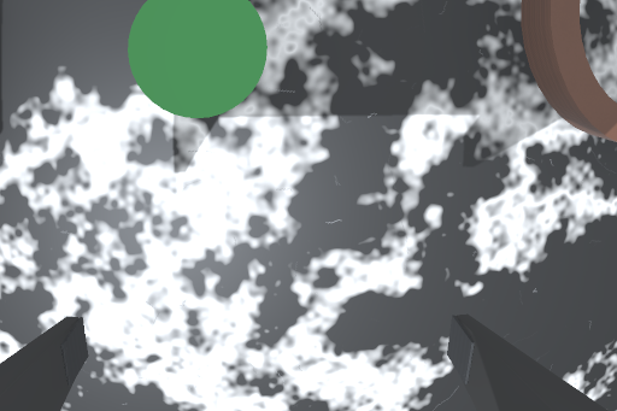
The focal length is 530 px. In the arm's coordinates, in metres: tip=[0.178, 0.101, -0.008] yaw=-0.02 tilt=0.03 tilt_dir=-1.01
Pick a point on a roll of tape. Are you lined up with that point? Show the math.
Roll of tape: pixel (562, 30)
Spot straight below the gripper: (262, 228)
Error right in the image: about 0.111 m
Error up in the image: about 0.081 m
Image right, in the arm's axes = (cos(yaw), sin(yaw)) = (cos(-0.02), sin(-0.02)) = (1.000, -0.020)
Image up, in the arm's axes = (-sin(yaw), cos(yaw)) = (0.020, 1.000)
Move = error right * image right + error up * image up = 0.111 * (1.000, -0.020) + 0.081 * (0.020, 1.000) = (0.113, 0.079) m
Target = tip + move = (0.178, 0.101) + (0.113, 0.079) = (0.291, 0.180) m
Length of the move = sqrt(0.113^2 + 0.079^2) = 0.138 m
Lined up (within 0.02 m)? 0.138 >= 0.02, so no
